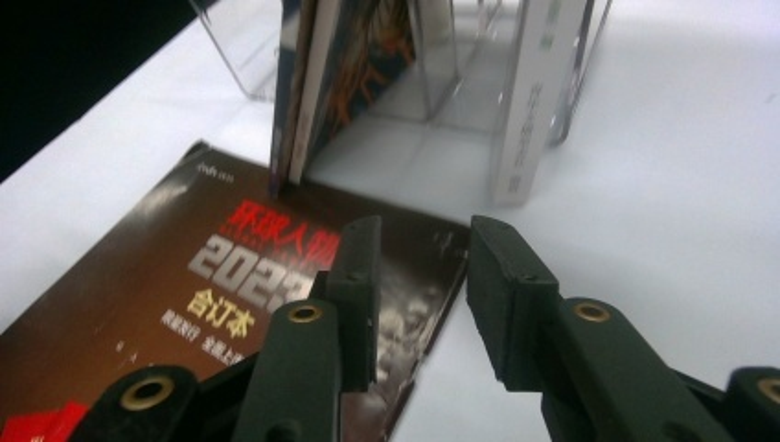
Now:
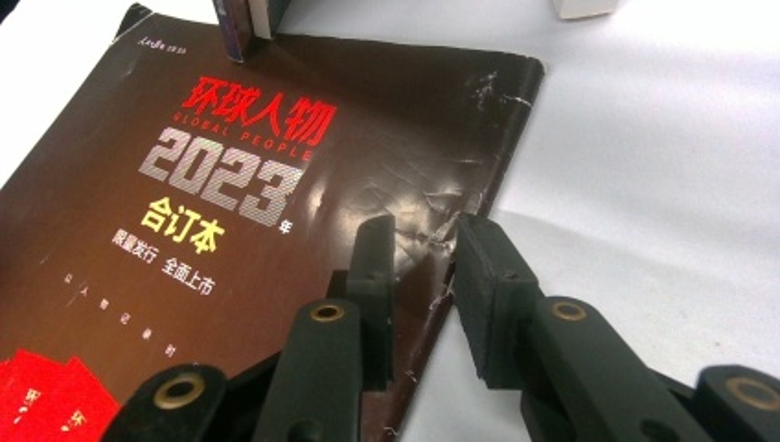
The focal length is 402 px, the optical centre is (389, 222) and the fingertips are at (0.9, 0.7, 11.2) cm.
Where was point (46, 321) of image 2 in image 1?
[97, 380]
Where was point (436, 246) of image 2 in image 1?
[407, 346]
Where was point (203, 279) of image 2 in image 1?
[235, 356]
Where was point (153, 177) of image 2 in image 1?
[200, 273]
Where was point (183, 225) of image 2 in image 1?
[221, 313]
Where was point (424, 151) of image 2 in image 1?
[402, 280]
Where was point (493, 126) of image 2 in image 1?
[449, 270]
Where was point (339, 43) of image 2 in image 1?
[347, 196]
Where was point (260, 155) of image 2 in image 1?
[286, 268]
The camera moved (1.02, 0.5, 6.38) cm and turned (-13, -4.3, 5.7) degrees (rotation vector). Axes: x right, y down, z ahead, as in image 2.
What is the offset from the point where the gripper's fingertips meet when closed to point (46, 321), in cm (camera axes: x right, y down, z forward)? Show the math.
Match in image 1: (97, 380)
Lens distortion: small
Without the rotation = (97, 380) rotated by (13, 4.3, -5.7) degrees = (168, 300)
Shift in x = 168 - 46 = 122 px
Pixels from centre = 168 - 389 = -221 px
Depth = (focal length × move right - pixels from centre × move ahead) / shift = (402 × 1.02 - (-221) × 6.38) / 122 = (410.04 - (-1409.98)) / 122 = 1820.02 / 122 = 14.9 cm
Right of the camera ≈ -12.9 cm
Down from the camera ≈ 3.7 cm
Offset = (right, down, depth) - fingertips = (-12.9, 3.7, 14.9) - (0.9, 0.7, 11.2) = (-13.8, 3.0, 3.7) cm
Between the fingers? no
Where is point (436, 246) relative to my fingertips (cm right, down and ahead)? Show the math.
Match in image 1: (407, 346)
Lens distortion: small
Without the rotation = (407, 346) rotated by (13, 4.3, -5.7) degrees = (443, 248)
Shift in x = 443 - 436 = 7 px, too small to triangulate
Depth by eye ≈ 11.1 cm
Right of the camera = (x - centre x) × depth / focal length = (436 - 389) × 11.1 / 402 = 1.3 cm
Down from the camera = (y - centre y) × depth / focal length = (246 - 222) × 11.1 / 402 = 0.7 cm
Offset = (right, down, depth) - fingertips = (1.3, 0.7, 11.1) - (0.9, 0.7, 11.2) = (0.4, 0.0, -0.1) cm
Between the fingers? yes
